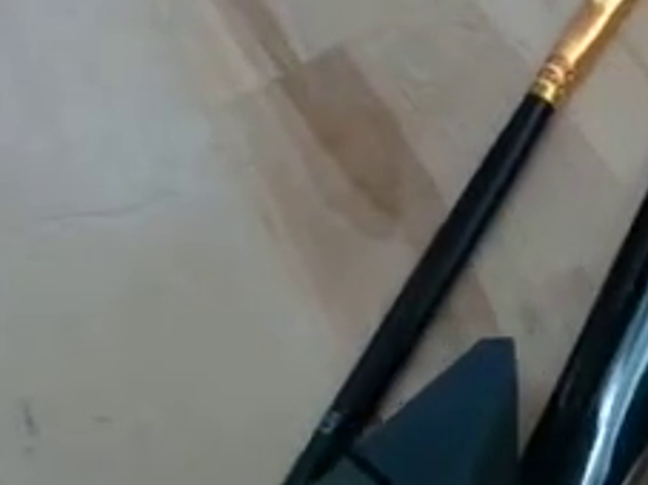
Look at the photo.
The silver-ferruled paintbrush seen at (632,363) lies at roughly 104 mm from the camera.
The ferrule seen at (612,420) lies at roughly 102 mm from the camera.
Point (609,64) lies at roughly 125 mm from the camera.
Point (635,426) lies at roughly 102 mm from the camera.
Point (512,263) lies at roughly 118 mm from the camera.
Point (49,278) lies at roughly 138 mm from the camera.
